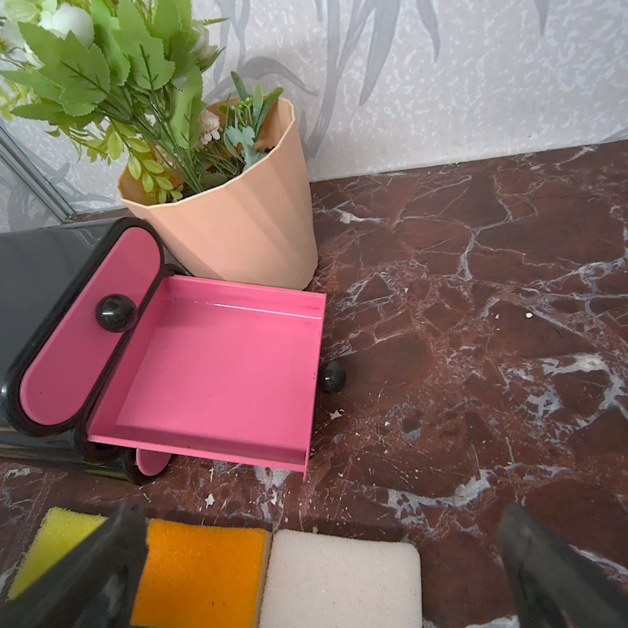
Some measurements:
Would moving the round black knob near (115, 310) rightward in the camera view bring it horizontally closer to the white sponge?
yes
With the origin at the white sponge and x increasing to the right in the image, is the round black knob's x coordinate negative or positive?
negative
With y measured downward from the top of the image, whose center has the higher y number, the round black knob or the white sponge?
the white sponge
